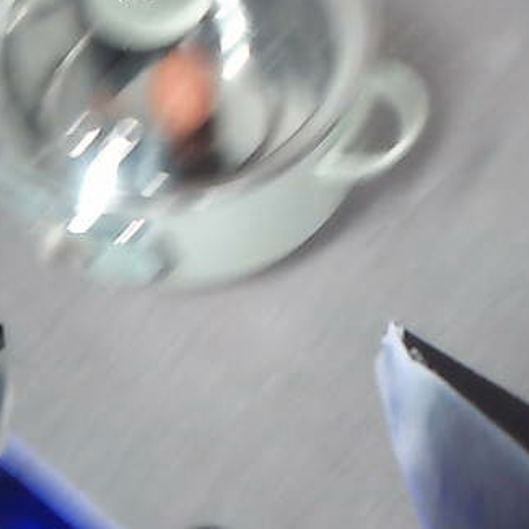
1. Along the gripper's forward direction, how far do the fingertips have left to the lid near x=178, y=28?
Measured along the approach axis, the fingertips are short of the lid near x=178, y=28 by 276 mm.
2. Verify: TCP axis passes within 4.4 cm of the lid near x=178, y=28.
yes
